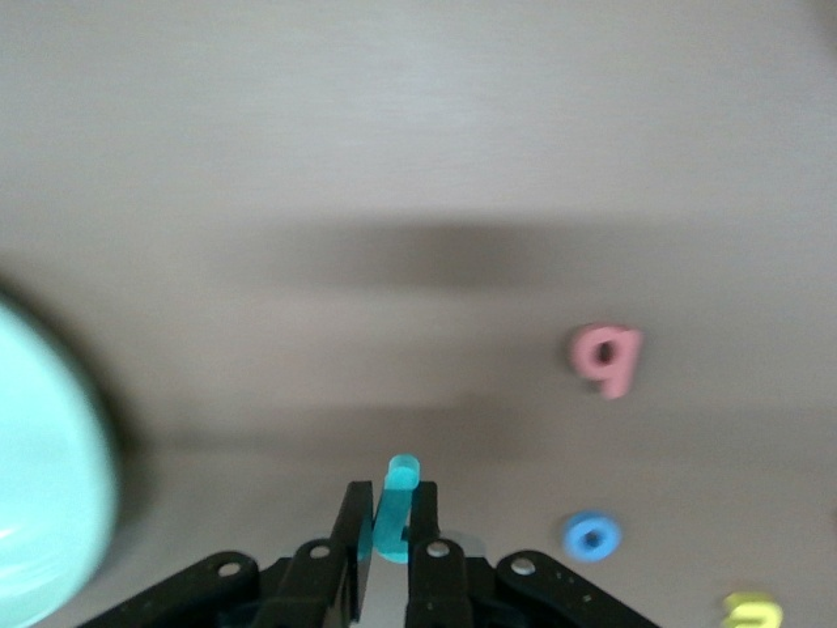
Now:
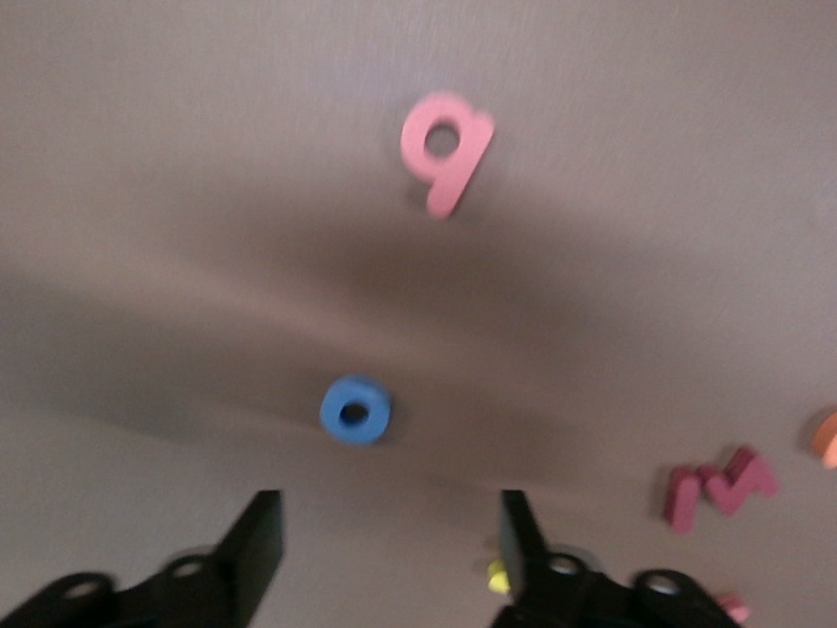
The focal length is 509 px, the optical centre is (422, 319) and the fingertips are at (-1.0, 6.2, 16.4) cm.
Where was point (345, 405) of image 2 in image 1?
[585, 534]
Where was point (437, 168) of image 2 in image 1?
[607, 371]
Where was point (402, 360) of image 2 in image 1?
[617, 492]
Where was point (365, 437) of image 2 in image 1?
[609, 553]
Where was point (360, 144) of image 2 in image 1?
[540, 360]
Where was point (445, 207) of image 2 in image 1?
[619, 394]
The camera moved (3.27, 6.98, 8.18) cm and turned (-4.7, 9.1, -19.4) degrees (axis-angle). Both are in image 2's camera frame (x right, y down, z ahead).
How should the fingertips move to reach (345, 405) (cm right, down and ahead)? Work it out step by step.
In image 1: (585, 534)
Lens distortion: small
Corrected for the turn = (585, 534) rotated by (4.7, -9.1, 19.4) degrees = (429, 508)
Shift in y = 508 - 405 = 103 px
Pixels from centre = 508 - 319 = 189 px
Depth = (focal length · move down - pixels from centre · move ahead) / shift = (509 · 6.98 - 189 · 8.18) / 103 = (3552.82 - 1546.02) / 103 = 2006.8 / 103 = 19.5 cm
Right of the camera = (x - centre x) · depth / focal length = (345 - 422) · 19.5 / 509 = -2.9 cm
Down from the camera = (y - centre y) · depth / focal length = (405 - 319) · 19.5 / 509 = 3.3 cm
Offset = (right, down, depth) - fingertips = (-2.9, 3.3, 19.5) - (-1.0, 6.2, 16.4) = (-1.9, -2.9, 3.1) cm
Between the fingers? no
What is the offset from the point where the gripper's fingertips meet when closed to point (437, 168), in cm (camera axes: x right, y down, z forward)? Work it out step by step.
In image 1: (607, 371)
Lens distortion: small
Corrected for the turn = (607, 371) rotated by (4.7, -9.1, 19.4) degrees = (501, 371)
Shift in y = 371 - 168 = 203 px
Pixels from centre = 371 - 319 = 52 px
Depth = (focal length · move down - pixels from centre · move ahead) / shift = (509 · 6.98 - 52 · 8.18) / 203 = (3552.82 - 425.36) / 203 = 3127.46 / 203 = 15.4 cm
Right of the camera = (x - centre x) · depth / focal length = (437 - 422) · 15.4 / 509 = 0.5 cm
Down from the camera = (y - centre y) · depth / focal length = (168 - 319) · 15.4 / 509 = -4.6 cm
Offset = (right, down, depth) - fingertips = (0.5, -4.6, 15.4) - (-1.0, 6.2, 16.4) = (1.5, -10.8, -1.0) cm
Between the fingers? no
